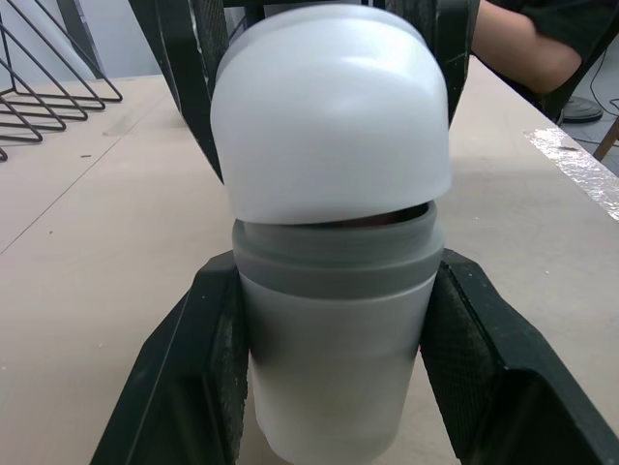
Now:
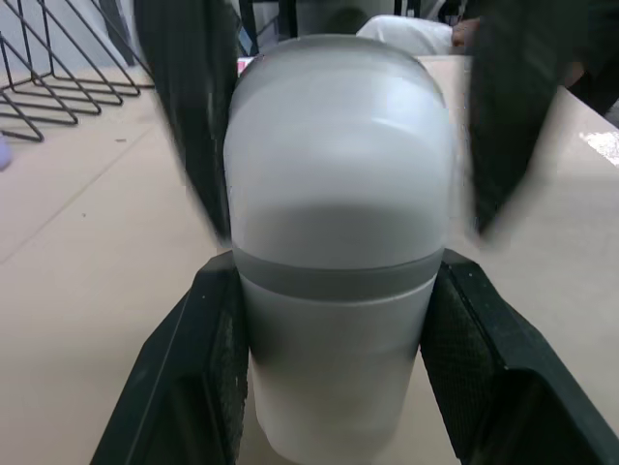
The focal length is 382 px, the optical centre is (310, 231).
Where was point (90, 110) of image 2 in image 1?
[54, 126]
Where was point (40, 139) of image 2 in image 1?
[3, 157]
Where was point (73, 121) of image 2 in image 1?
[38, 138]
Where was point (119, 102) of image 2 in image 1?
[84, 116]
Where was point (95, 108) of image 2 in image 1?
[59, 124]
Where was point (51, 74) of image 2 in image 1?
[13, 90]
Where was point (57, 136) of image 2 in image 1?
[21, 154]
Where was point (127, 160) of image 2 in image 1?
[94, 174]
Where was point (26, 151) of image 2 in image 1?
out of view
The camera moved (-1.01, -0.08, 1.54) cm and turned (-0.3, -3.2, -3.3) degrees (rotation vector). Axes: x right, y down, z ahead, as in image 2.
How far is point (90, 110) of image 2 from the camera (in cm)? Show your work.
In image 1: (54, 126)
Lens distortion: small
Without the rotation = (54, 126) rotated by (0.3, 3.2, 3.3) degrees = (90, 114)
Disparity in y = 114 - 110 = 4 px, too small to triangulate
Depth: about 37.7 cm
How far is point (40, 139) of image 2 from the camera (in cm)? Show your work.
In image 1: (3, 157)
Lens distortion: small
Without the rotation = (3, 157) rotated by (0.3, 3.2, 3.3) degrees = (41, 142)
Disparity in y = 142 - 139 = 3 px, too small to triangulate
Depth: about 32.7 cm
